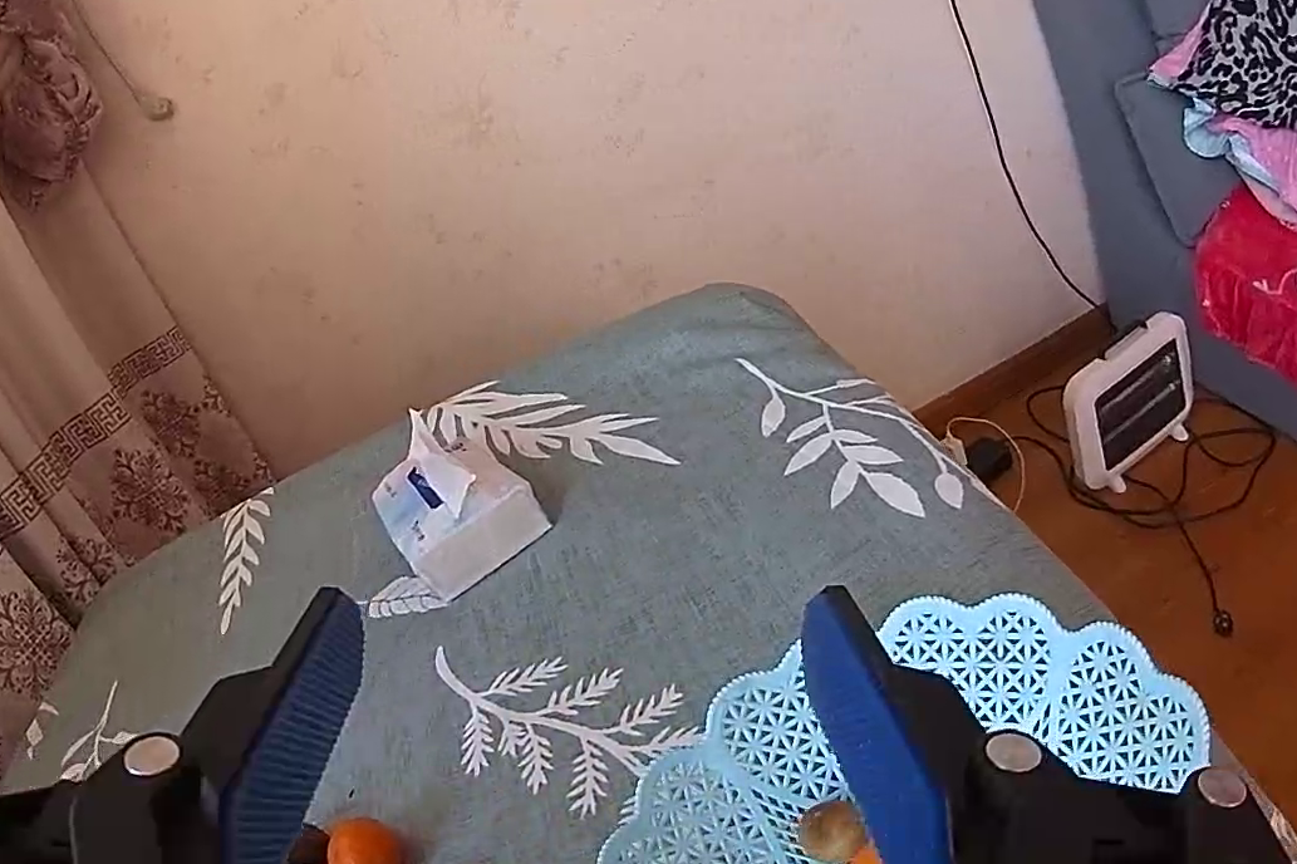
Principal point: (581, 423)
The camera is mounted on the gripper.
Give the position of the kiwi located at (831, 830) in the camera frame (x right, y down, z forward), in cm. (9.5, 15.8, 24.5)
